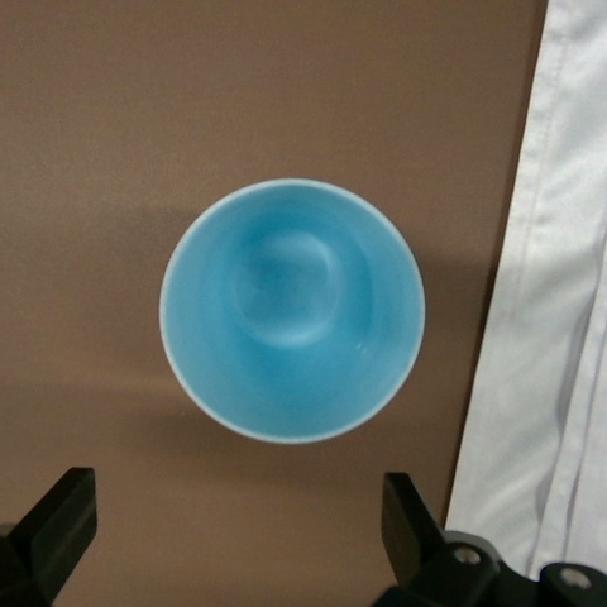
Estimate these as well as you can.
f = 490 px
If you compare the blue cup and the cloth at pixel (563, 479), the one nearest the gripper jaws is the blue cup.
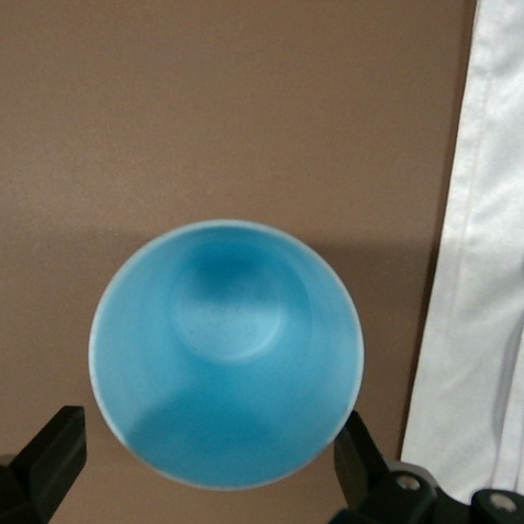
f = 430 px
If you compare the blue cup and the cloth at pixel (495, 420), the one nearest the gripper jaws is the blue cup.
